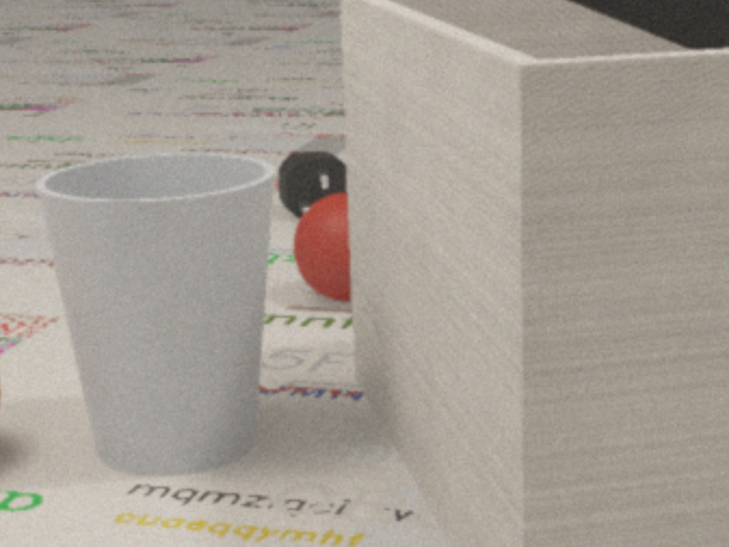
what depth is the spot at x=608, y=288 at

39.4 cm

what depth is the cup @ x=165, y=303 at

53.8 cm

what depth is the plug @ x=310, y=180 at

95.8 cm

what depth is the spot at x=91, y=494 at

55.1 cm

what depth is the spot at x=9, y=119 at

140.4 cm

